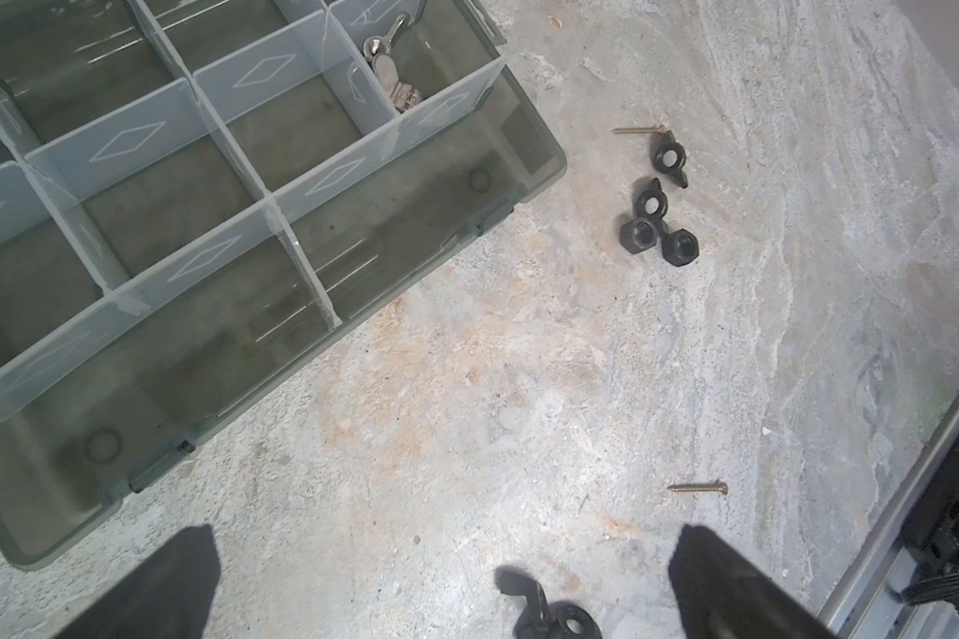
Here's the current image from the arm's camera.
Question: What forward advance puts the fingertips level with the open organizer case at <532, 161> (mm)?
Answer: About 233 mm.

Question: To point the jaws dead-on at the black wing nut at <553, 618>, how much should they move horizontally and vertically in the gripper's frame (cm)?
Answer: Shift 6.2 cm to the right and 19.3 cm down.

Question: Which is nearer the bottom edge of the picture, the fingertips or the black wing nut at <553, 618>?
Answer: The black wing nut at <553, 618> is closer to the bottom edge than the fingertips.

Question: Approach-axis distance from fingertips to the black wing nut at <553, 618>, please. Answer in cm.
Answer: Around 9.9 cm forward.

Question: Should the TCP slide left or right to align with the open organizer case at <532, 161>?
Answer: Right!

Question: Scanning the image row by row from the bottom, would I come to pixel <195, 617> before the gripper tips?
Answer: Yes.

